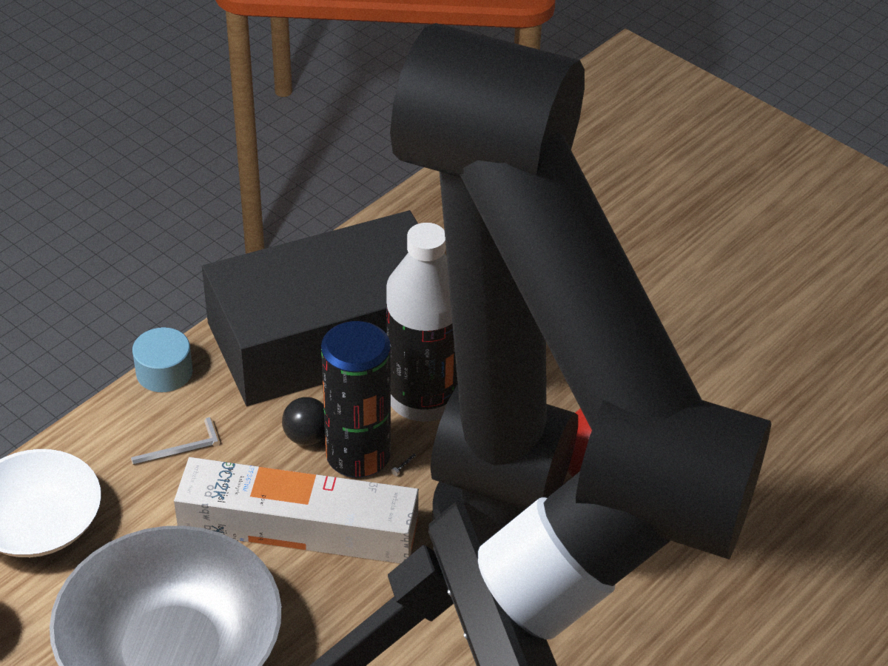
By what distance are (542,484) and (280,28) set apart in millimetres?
1617

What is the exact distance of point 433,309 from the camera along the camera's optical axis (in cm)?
139.5

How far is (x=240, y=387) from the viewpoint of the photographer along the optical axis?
149.2 centimetres

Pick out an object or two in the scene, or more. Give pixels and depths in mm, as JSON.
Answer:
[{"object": "box", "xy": [299, 510], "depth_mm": 1367}, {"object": "bolt", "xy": [397, 470], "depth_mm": 1440}]

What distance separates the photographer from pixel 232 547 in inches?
52.93

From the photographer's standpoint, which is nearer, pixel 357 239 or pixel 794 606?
pixel 794 606

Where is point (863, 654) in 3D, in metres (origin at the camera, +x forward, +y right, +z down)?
(1.332, 0.314, 0.241)

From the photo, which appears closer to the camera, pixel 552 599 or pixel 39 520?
pixel 552 599

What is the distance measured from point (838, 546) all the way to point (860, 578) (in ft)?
0.11

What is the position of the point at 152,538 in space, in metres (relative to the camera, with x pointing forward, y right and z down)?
(1.351, -0.221, 0.156)

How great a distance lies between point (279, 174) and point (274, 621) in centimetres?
150.4

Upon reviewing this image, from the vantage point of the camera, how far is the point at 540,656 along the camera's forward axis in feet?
3.27

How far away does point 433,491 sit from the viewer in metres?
1.43

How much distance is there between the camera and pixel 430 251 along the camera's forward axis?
4.494 feet

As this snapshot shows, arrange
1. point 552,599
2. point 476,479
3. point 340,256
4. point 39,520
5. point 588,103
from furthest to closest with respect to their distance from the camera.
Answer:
point 588,103 → point 340,256 → point 39,520 → point 476,479 → point 552,599

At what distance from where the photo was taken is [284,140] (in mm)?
2783

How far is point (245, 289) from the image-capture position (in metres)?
1.49

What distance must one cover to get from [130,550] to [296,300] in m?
0.26
